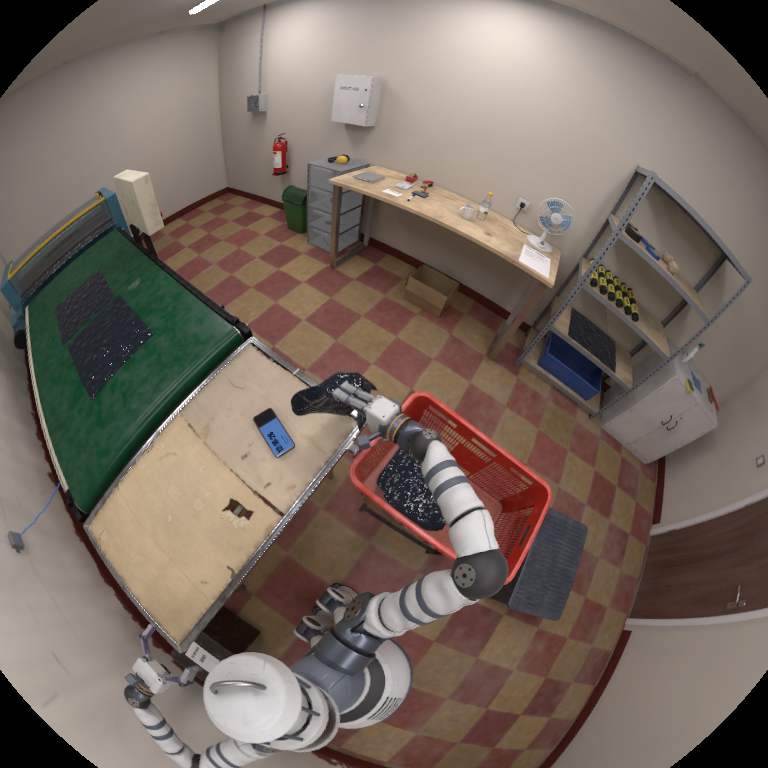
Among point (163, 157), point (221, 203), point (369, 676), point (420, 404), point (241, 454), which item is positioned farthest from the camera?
point (221, 203)

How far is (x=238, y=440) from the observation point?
0.836 meters

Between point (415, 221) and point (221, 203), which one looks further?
point (221, 203)

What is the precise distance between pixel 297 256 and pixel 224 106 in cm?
261.3

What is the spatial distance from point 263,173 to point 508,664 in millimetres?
5135

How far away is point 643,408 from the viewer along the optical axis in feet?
5.355

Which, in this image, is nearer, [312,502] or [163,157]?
[312,502]

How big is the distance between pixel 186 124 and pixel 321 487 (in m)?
4.310

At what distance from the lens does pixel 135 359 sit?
87.6 centimetres

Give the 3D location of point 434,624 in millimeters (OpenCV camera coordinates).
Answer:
(281, 1337, 1196)

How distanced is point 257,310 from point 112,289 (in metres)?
1.180

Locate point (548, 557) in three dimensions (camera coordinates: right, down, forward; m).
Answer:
(0.884, 0.932, 1.178)

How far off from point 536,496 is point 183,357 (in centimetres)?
147.3

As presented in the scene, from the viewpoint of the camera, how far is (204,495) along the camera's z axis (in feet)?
2.380

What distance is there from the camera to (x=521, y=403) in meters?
2.033

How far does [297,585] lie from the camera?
1.225 metres

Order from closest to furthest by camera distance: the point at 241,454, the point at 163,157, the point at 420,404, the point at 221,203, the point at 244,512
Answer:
the point at 241,454 → the point at 420,404 → the point at 244,512 → the point at 163,157 → the point at 221,203

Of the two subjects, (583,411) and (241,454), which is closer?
(241,454)

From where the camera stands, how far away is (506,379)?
212.6 cm

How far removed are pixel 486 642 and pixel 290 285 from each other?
2.992m

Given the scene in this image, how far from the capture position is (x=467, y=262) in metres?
2.308

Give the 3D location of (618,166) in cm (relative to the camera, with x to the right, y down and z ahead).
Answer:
(149.9, -139.0, 101.9)

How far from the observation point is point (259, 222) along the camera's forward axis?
279.5cm
